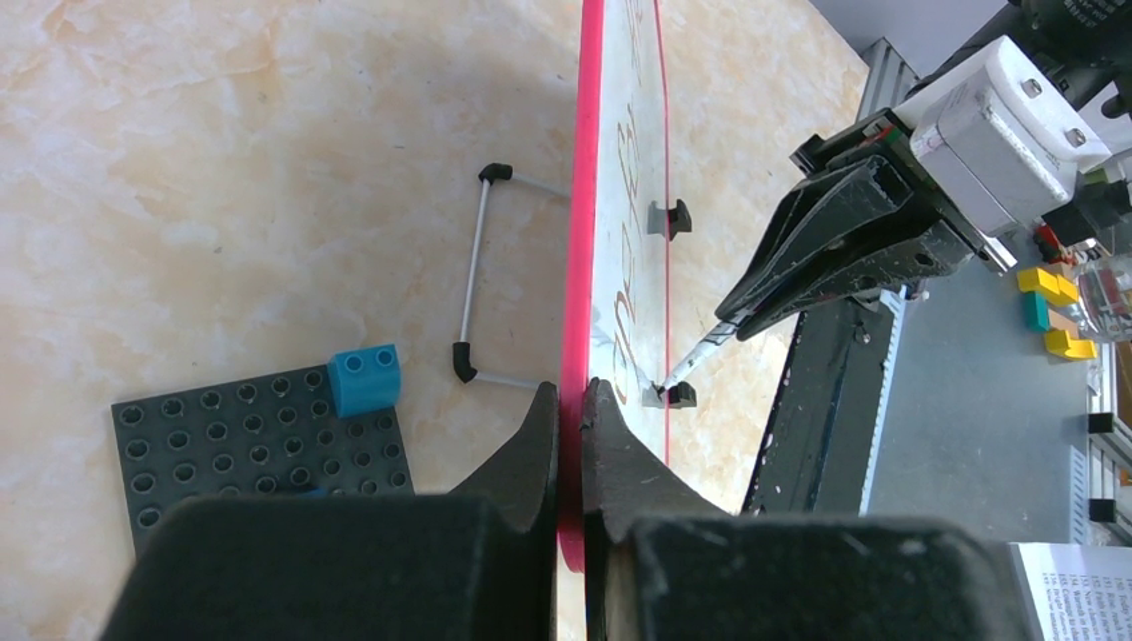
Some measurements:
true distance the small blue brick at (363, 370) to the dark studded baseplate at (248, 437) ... 0.07 meters
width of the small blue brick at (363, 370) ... 0.03 meters
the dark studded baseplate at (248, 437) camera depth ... 0.29 meters
